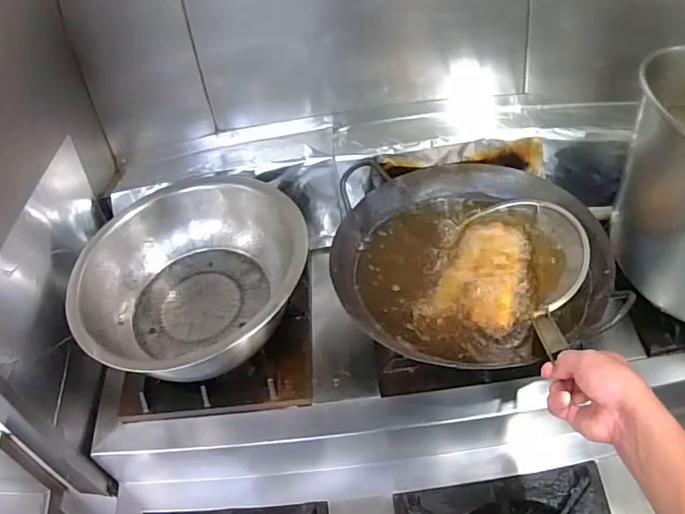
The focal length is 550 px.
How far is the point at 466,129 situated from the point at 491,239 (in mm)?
223

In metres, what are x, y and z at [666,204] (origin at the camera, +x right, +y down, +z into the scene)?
(0.442, -0.082, 0.665)

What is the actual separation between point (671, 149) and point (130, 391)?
0.833 meters

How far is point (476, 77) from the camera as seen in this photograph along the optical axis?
92.7 cm

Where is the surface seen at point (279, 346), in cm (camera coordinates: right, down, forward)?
(-9.8, 13.6, 84.5)

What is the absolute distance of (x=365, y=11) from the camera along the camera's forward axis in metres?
0.915

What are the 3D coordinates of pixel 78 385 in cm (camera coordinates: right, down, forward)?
(-41.7, 18.8, 77.3)

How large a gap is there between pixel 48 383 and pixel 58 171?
12.94 inches

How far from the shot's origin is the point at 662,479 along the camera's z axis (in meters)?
0.371

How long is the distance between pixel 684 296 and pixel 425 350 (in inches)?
16.35

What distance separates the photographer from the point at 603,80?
0.953 metres

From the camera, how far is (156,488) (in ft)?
2.822

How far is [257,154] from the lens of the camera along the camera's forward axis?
3.119 ft

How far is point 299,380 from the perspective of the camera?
76.5 centimetres

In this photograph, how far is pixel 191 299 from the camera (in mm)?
815

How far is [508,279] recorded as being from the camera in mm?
753

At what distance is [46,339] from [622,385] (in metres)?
0.740

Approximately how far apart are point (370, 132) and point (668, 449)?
726mm
